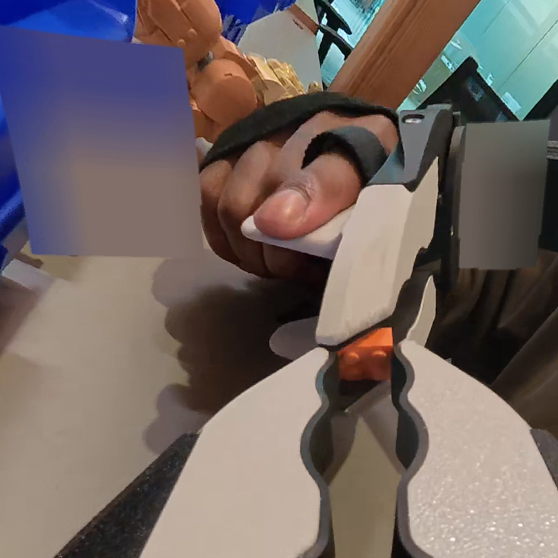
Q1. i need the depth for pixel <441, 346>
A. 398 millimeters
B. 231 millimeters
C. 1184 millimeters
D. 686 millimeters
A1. A

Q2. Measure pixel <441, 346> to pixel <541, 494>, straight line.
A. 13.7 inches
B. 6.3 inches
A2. A

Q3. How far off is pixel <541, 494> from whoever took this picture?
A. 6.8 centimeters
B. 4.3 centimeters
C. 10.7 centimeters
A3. A

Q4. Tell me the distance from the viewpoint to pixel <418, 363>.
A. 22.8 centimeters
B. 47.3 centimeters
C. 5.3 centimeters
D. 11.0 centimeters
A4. D

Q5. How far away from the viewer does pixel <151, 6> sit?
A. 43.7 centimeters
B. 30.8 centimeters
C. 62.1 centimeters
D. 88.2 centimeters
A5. B

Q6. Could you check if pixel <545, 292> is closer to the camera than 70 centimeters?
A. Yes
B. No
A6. A

